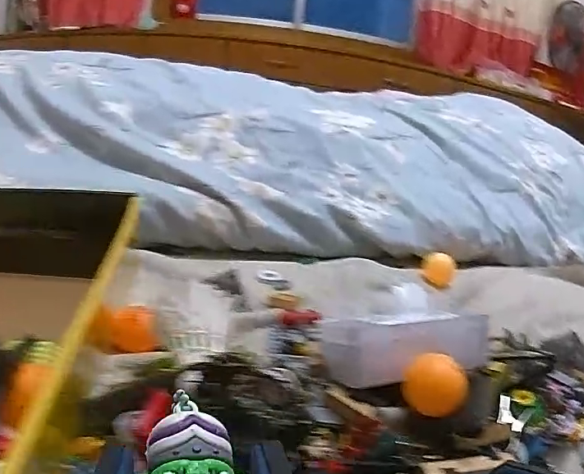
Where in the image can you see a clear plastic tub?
(405, 341)

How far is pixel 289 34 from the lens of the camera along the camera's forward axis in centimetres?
249.4

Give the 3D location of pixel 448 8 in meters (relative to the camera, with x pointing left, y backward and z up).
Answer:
(-0.924, -2.543, 1.297)

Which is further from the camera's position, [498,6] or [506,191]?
[498,6]

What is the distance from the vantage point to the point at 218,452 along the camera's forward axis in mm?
108

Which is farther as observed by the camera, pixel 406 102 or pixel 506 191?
pixel 406 102

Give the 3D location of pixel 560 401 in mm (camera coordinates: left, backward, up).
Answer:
(-223, -351, -118)

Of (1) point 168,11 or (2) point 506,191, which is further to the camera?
(1) point 168,11

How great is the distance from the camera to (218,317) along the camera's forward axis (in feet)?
1.018

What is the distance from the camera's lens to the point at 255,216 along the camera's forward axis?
60.2cm

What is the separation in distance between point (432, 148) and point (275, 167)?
0.928 feet

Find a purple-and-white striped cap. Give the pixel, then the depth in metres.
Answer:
(190,440), 0.108 metres

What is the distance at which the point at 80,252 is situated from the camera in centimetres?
48.2

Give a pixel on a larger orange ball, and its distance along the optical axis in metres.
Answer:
(435, 382), 0.288 metres

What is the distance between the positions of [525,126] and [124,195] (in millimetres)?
850

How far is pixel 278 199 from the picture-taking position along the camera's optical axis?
629 mm

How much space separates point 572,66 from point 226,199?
99.14 inches

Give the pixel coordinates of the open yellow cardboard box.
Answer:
[31,431]

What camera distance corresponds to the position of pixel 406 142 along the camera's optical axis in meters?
0.797

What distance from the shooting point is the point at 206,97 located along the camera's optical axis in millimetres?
799

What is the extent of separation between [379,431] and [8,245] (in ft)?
1.353
